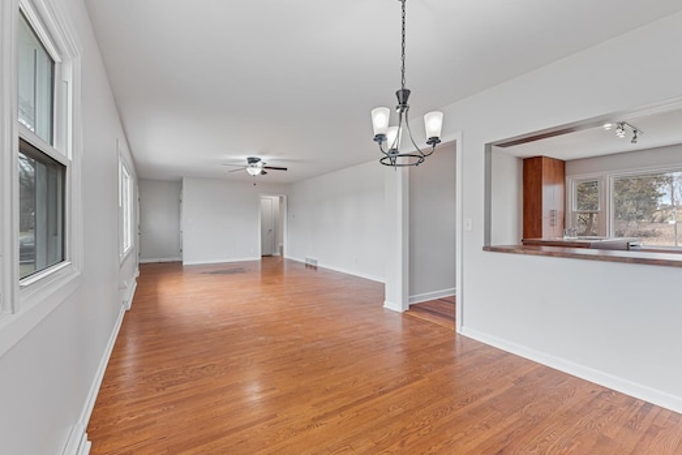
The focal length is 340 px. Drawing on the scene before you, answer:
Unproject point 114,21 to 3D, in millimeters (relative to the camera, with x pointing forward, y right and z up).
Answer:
(2072, -1456, 1322)

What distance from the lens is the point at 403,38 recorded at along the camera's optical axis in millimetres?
2178

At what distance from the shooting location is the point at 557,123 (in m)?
2.82

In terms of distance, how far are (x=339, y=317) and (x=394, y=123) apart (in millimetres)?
2505

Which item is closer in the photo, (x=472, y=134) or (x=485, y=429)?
(x=485, y=429)

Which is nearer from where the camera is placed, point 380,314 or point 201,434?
point 201,434

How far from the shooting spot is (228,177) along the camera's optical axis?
885 cm

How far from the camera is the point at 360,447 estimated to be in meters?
1.82

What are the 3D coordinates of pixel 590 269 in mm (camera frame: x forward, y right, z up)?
(2687, 1889, -312)

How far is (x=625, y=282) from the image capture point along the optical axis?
2.51m

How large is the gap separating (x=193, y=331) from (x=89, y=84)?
2.51 m

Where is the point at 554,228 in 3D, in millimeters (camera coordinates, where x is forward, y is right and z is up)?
(6271, 3817, -12)

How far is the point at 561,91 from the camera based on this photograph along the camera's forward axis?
278 centimetres

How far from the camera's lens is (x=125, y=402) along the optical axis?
218cm

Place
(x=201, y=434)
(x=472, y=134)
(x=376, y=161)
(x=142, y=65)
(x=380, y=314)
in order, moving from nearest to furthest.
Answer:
(x=201, y=434) < (x=142, y=65) < (x=472, y=134) < (x=380, y=314) < (x=376, y=161)

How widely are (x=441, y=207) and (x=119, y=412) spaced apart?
4490 mm

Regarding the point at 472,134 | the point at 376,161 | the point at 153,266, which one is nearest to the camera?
the point at 472,134

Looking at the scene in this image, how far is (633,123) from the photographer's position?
4.22 m

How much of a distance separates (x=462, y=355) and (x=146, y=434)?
8.05ft

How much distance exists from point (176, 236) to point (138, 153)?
434 cm

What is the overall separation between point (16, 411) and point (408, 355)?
264 cm

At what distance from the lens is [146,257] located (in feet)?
30.3

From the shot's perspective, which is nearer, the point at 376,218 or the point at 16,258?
the point at 16,258
